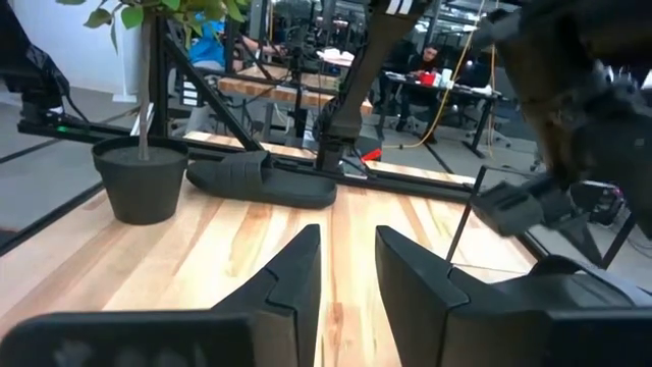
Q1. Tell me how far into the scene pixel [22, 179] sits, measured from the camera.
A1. 203.2 centimeters

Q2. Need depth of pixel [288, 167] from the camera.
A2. 69.1 centimeters

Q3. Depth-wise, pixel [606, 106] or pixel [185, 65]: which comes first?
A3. pixel [606, 106]

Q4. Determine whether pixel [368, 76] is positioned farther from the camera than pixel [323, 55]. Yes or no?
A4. no

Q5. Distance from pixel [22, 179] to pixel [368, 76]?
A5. 243.7 centimeters

